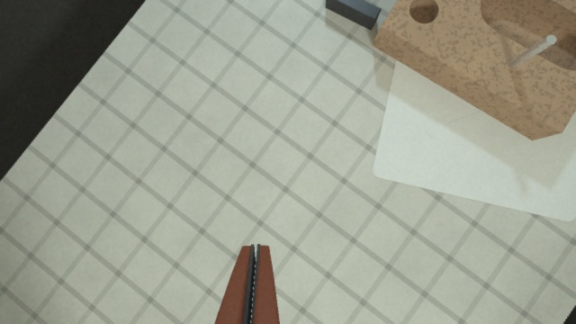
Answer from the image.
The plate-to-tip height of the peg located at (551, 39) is 5.3 centimetres.
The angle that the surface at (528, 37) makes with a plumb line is 90°.
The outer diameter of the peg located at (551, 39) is 0.7 centimetres.
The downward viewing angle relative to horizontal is 84°.
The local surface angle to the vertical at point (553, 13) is 0°.
